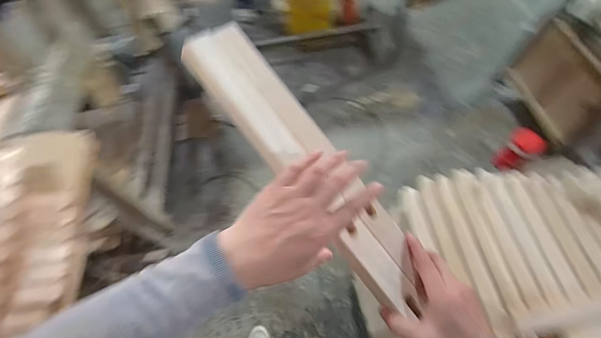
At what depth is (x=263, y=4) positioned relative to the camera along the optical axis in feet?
6.864

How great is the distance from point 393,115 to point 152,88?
1.181m

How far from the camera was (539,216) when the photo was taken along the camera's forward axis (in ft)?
2.147

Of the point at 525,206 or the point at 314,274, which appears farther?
the point at 314,274

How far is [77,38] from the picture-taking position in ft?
2.923

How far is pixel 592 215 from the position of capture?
0.624 m

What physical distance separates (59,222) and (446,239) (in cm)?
77.0

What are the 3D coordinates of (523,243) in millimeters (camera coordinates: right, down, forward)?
(452, 152, 620)

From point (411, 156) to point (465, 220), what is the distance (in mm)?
907

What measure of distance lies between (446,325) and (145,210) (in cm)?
119.0

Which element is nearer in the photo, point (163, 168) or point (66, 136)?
point (66, 136)

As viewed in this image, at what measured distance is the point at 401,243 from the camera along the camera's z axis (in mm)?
352

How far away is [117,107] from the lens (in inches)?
51.98

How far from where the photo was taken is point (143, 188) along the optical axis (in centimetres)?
123.8

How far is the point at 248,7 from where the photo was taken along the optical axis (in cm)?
212.3

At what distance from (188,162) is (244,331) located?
2.635 feet

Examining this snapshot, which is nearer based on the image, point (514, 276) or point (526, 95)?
point (514, 276)

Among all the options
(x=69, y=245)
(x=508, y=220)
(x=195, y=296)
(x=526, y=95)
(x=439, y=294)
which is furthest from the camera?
(x=526, y=95)

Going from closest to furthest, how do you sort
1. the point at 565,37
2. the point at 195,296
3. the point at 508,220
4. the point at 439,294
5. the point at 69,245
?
the point at 195,296
the point at 439,294
the point at 69,245
the point at 508,220
the point at 565,37

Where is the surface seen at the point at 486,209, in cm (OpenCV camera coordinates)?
(40.6, 8.9, 66.8)

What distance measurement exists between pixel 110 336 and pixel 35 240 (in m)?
0.461

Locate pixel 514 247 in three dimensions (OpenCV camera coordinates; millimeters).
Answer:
(432, 159, 618)

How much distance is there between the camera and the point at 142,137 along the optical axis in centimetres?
134.8
